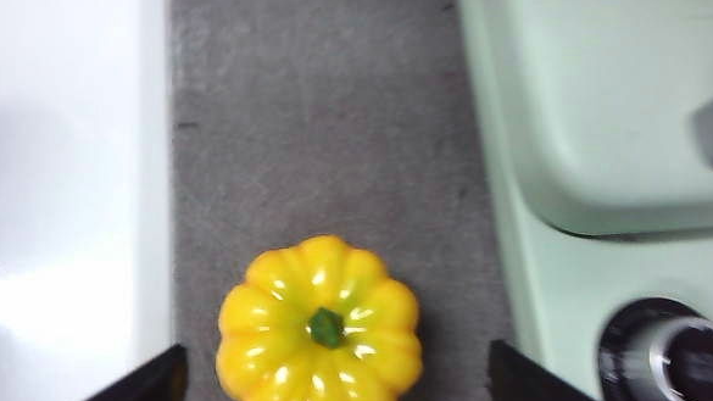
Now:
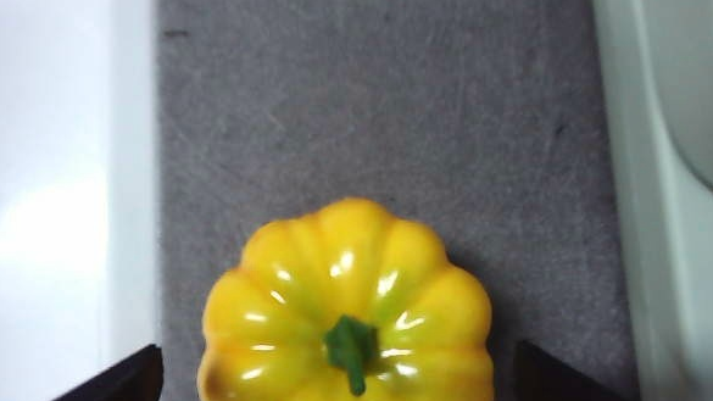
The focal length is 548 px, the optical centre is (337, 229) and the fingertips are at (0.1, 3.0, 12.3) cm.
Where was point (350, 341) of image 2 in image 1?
[327, 321]
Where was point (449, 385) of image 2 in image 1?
[392, 354]
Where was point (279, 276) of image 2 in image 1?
[275, 283]
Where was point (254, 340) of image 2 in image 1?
[261, 324]
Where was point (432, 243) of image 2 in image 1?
[377, 262]
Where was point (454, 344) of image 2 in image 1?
[394, 326]
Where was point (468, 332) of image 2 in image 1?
[403, 319]
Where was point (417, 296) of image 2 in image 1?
[369, 295]
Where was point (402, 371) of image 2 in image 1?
[361, 343]
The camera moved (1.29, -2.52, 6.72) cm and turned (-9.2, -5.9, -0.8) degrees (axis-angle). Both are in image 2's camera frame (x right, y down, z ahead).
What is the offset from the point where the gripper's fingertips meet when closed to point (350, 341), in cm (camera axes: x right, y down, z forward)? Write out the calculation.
In image 1: (327, 321)
Lens distortion: small
Without the rotation = (327, 321) rotated by (9.2, 5.9, 0.8) degrees = (383, 232)
Shift in y = 232 − 341 = -109 px
Pixels from centre = 232 − 229 = 3 px
Depth = (focal length × move down − pixels from centre × move ahead) / shift = (548 × (-2.52) − 3 × 6.72) / (-109) = (-1380.96 − 20.16) / (-109) = -1401.12 / (-109) = 12.9 cm
Right of the camera = (x − centre x) × depth / focal length = (350 − 337) × 12.9 / 548 = 0.3 cm
Down from the camera = (y − centre y) × depth / focal length = (341 − 229) × 12.9 / 548 = 2.6 cm
Offset = (right, down, depth) − fingertips = (0.3, 2.6, 12.9) − (0.1, 3.0, 12.3) = (0.2, -0.4, 0.6) cm
Between the fingers? maybe
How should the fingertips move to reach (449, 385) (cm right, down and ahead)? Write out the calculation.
In image 1: (392, 354)
Lens distortion: small
Without the rotation = (392, 354) rotated by (9.2, 5.9, 0.8) degrees = (447, 266)
Shift in y = 266 − 385 = -119 px
Pixels from centre = 266 − 229 = 37 px
Depth = (focal length × move down − pixels from centre × move ahead) / shift = (548 × (-2.52) − 37 × 6.72) / (-119) = (-1380.96 − 248.64) / (-119) = -1629.6 / (-119) = 13.7 cm
Right of the camera = (x − centre x) × depth / focal length = (449 − 337) × 13.7 / 548 = 2.8 cm
Down from the camera = (y − centre y) × depth / focal length = (385 − 229) × 13.7 / 548 = 3.9 cm
Offset = (right, down, depth) − fingertips = (2.8, 3.9, 13.7) − (0.1, 3.0, 12.3) = (2.7, 0.9, 1.4) cm
Between the fingers? maybe
